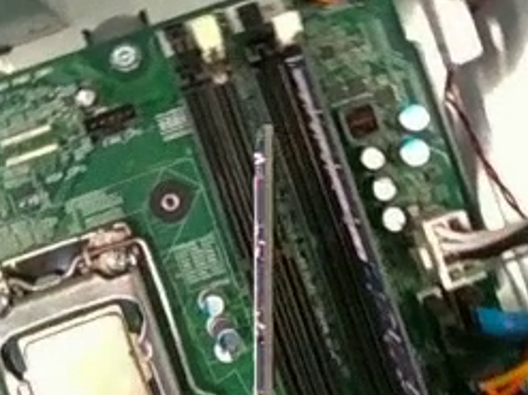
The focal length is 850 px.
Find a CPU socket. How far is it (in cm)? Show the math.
Pixel: (80, 340)
Edges: (7, 393), (176, 337)
Size in pixels = sqrt((176 - 7)^2 + (393 - 337)^2) = 178 px
True size: about 4.9 cm
Depth = focal length * true size / size in pixels = 850 * 4.9 / 178 = 23.4 cm
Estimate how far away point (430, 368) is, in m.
0.24
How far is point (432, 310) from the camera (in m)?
0.23
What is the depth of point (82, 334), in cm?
23.6
